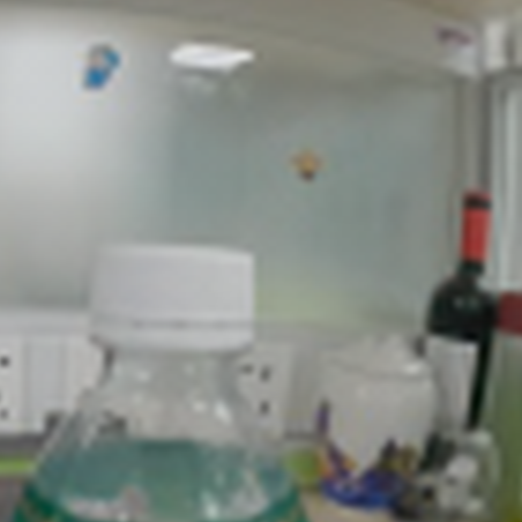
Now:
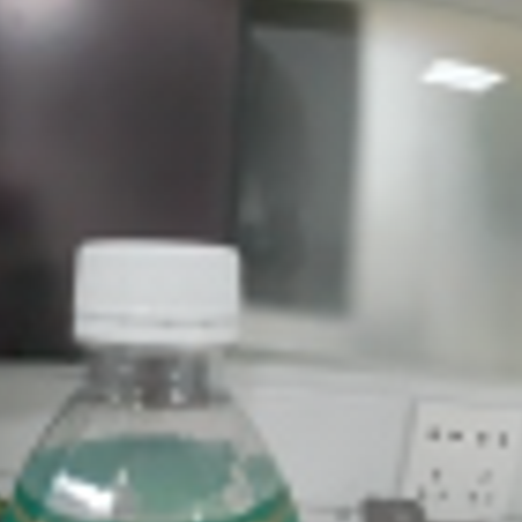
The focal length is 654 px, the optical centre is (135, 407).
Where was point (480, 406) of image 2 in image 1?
out of view
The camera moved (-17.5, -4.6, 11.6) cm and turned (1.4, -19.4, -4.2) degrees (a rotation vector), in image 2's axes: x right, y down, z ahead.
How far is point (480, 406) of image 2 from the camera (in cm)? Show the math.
Same point in image 1: out of view, so can't triangulate
Estimated depth ≈ 39.3 cm
